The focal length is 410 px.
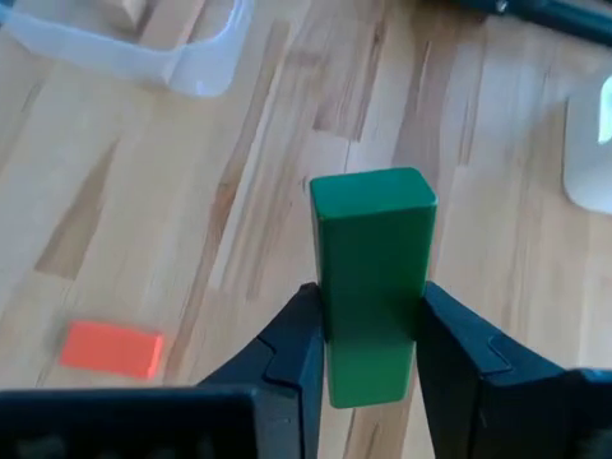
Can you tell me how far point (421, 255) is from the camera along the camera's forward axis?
0.085m

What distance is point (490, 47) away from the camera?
397mm

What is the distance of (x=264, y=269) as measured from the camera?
330 mm

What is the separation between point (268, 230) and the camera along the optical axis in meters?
0.337

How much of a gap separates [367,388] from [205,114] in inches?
11.71

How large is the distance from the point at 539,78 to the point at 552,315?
23.0 centimetres

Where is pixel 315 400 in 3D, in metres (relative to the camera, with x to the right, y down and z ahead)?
(0.002, 0.035, 0.083)

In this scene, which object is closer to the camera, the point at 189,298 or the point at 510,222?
the point at 189,298

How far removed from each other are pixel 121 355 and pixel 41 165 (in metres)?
0.164

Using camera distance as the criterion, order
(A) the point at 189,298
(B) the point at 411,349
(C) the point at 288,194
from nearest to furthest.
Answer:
(B) the point at 411,349 → (A) the point at 189,298 → (C) the point at 288,194

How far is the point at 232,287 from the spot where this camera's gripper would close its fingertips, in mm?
229

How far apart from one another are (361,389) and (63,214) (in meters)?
0.298

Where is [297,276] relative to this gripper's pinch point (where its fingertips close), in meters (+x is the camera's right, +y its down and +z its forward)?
(-0.022, 0.019, 0.223)

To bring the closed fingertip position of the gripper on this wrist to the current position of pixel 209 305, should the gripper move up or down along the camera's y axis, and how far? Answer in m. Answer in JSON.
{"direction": "down", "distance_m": 0.039}

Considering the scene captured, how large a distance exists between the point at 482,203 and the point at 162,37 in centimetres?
30.7

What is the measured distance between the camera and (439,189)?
35.9cm

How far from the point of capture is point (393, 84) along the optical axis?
0.378m

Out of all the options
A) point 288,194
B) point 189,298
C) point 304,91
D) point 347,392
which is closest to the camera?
point 347,392

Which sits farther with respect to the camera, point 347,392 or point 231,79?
point 231,79

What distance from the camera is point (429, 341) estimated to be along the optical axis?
0.256 feet

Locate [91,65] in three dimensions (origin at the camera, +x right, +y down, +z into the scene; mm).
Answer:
(-178, -136, 350)

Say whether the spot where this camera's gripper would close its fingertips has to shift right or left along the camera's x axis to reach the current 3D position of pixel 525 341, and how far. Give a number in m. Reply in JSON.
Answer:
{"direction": "right", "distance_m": 0.168}

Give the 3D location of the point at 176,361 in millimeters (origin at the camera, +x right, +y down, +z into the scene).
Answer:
(-95, 97, 309)

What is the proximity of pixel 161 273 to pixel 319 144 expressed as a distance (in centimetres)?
16.7

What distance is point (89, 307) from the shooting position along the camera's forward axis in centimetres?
31.2

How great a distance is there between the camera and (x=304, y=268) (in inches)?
13.10
